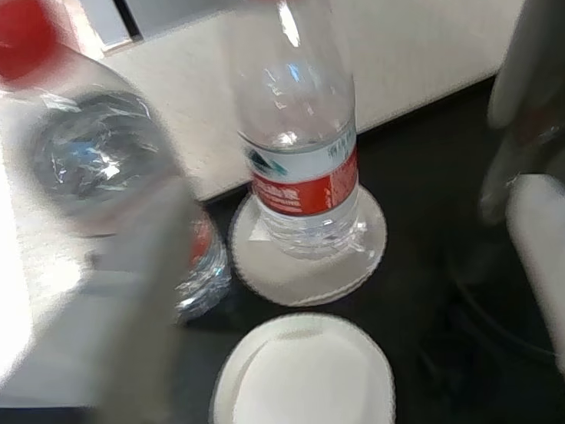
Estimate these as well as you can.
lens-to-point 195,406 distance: 0.314 m.
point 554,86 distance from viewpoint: 0.176 m.
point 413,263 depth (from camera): 0.337 m.
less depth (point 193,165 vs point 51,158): Point 51,158.
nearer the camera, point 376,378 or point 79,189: Point 79,189.
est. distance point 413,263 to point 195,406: 0.169 m.
